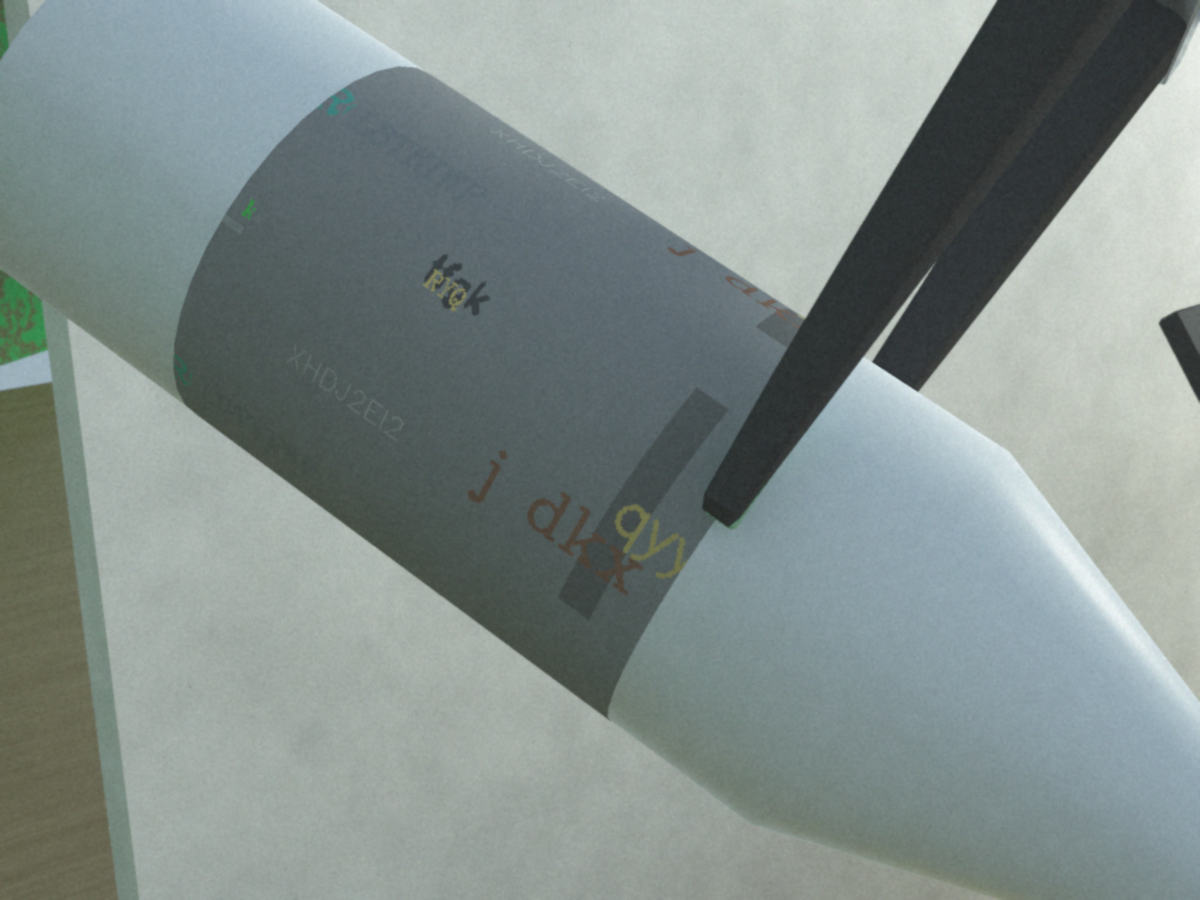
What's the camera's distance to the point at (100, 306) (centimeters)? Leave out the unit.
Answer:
22.8
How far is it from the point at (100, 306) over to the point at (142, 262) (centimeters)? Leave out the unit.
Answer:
1.3
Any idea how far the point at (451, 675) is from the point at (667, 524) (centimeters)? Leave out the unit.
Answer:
38.3
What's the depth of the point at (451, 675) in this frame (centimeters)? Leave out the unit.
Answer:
57.0
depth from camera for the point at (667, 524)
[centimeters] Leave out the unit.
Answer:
19.8
